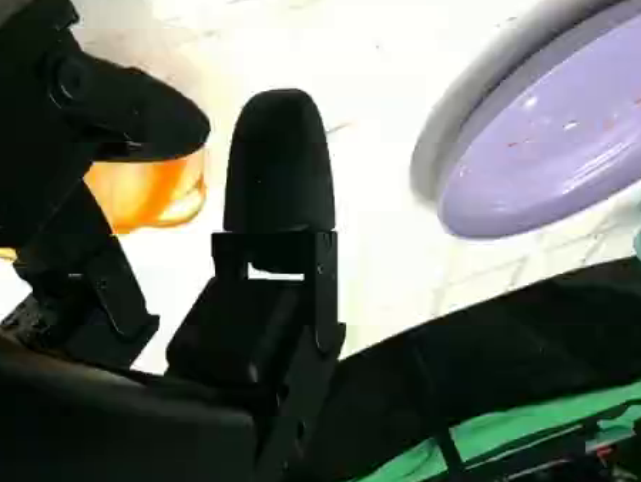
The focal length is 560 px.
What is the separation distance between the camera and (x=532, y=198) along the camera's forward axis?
41.0cm

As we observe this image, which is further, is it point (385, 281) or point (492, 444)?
point (492, 444)

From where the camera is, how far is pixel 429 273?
49.9cm

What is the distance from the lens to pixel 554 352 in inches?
35.27

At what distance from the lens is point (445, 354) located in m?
0.89

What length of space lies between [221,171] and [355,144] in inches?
2.91

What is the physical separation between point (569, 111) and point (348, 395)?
590 millimetres

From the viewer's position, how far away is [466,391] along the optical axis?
0.87 meters

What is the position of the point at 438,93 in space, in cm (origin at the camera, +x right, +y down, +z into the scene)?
(5.9, -7.4, 29.6)

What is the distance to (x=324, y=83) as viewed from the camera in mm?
258

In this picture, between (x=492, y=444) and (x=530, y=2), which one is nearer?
(x=530, y=2)

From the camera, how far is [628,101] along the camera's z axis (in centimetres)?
37.1

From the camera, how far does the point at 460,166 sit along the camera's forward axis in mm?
341

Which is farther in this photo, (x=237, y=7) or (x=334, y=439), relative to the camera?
(x=334, y=439)

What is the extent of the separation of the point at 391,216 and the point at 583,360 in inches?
25.76

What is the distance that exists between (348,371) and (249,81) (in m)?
0.68

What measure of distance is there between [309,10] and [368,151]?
105 mm

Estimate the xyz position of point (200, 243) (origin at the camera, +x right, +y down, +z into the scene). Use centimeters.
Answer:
(-7.1, 0.1, 32.7)

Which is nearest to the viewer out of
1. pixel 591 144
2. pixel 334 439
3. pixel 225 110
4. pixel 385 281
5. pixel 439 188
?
pixel 225 110

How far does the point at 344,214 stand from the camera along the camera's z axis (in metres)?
0.36

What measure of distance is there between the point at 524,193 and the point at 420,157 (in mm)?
102

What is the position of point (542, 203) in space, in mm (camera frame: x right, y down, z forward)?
(156, -26, 415)

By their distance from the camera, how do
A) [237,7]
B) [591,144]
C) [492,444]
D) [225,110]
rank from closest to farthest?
[237,7] → [225,110] → [591,144] → [492,444]
